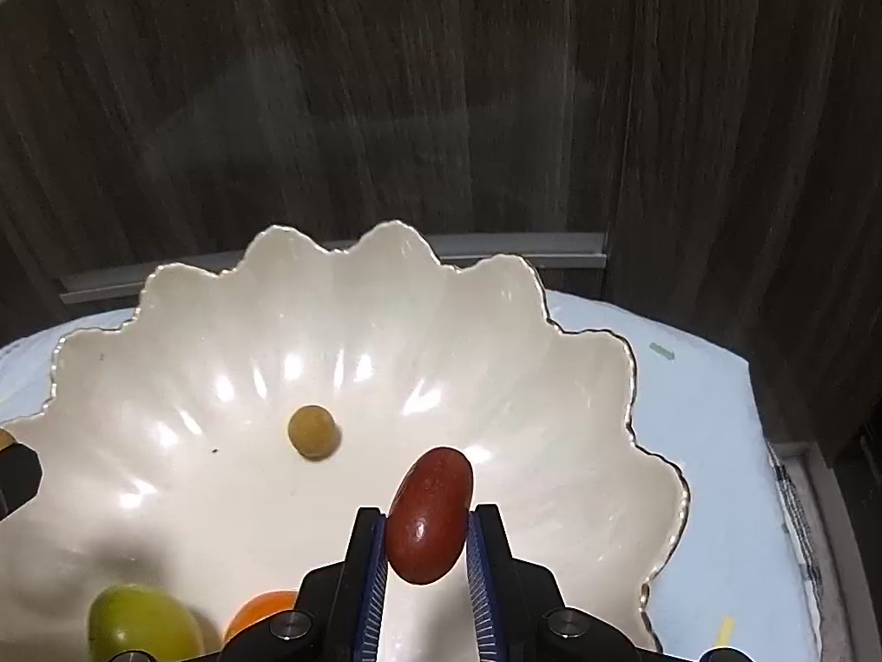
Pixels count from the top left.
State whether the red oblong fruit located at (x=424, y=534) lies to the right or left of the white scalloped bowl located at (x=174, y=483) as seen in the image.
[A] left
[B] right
[B] right
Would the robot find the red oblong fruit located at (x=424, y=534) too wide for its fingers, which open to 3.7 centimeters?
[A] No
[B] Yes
[A] No
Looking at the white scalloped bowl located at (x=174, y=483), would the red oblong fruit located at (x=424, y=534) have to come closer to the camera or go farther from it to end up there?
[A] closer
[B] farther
[B] farther
